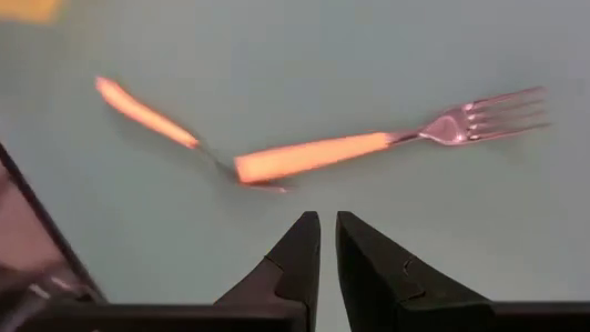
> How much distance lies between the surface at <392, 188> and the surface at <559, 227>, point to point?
97 mm.
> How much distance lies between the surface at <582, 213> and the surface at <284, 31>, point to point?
220 mm.
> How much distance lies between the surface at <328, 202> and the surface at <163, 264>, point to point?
162 mm.
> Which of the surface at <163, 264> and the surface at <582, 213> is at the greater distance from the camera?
The surface at <163, 264>.
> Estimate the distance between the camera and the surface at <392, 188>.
238 mm.
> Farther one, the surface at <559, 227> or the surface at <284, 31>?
The surface at <284, 31>.
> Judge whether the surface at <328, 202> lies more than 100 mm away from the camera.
Yes.
